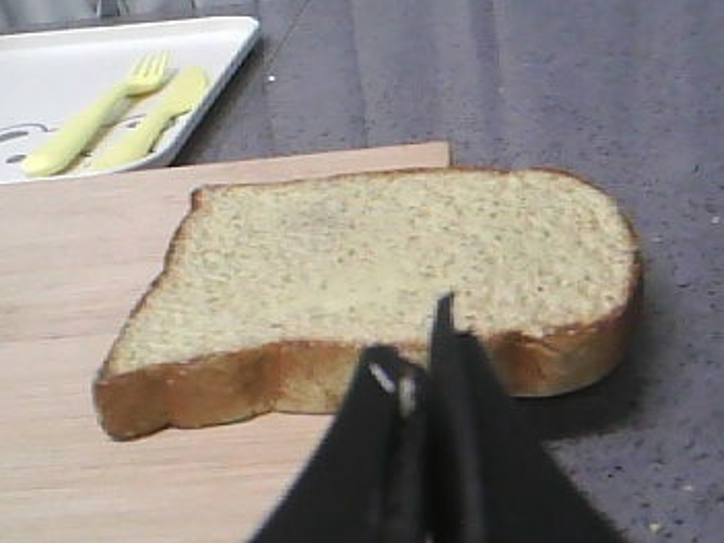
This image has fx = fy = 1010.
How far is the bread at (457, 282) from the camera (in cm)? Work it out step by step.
Physical span ≈ 14.0 cm
Edge pixels: (129, 316), (638, 264)
Span in pixels = sqrt((638 - 129)^2 + (316 - 264)^2) = 512 px
Depth = focal length * physical span / span in pixels = 1010 * 14.0 / 512 = 27.6 cm
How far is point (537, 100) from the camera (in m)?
0.502
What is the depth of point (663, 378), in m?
0.279
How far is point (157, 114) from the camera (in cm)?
52.8
